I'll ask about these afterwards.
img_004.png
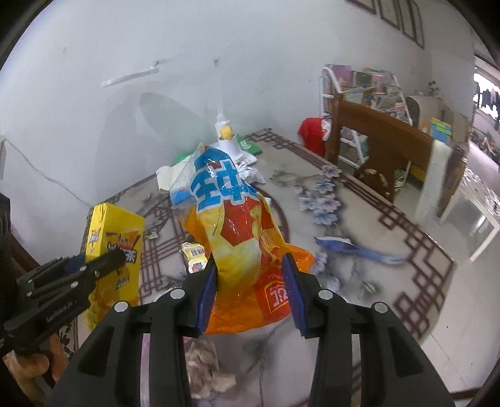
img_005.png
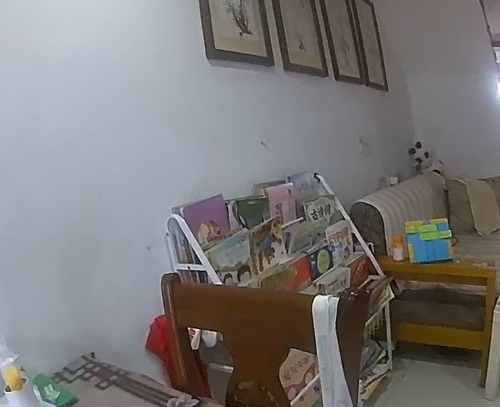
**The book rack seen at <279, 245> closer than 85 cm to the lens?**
No.

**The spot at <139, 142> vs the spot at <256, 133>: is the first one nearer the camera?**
Yes.

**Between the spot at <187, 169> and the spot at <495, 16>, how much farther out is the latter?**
About 204 cm.

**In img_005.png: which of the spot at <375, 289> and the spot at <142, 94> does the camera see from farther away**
The spot at <375, 289>.

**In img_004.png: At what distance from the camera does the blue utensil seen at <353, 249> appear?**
About 34 cm.

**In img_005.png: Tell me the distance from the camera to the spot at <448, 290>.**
About 174 cm.

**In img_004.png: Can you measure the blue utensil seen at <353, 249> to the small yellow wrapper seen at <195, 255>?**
About 31 cm.

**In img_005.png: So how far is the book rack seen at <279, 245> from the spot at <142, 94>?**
About 72 cm.

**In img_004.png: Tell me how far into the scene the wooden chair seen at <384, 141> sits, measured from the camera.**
About 39 cm.

